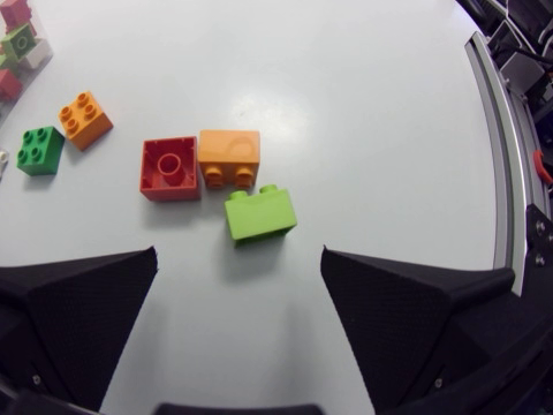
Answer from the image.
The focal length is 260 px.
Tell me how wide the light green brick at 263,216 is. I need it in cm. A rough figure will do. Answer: 2
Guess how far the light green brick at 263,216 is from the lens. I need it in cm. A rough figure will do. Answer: 12
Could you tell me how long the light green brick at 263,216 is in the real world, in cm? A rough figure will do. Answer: 3
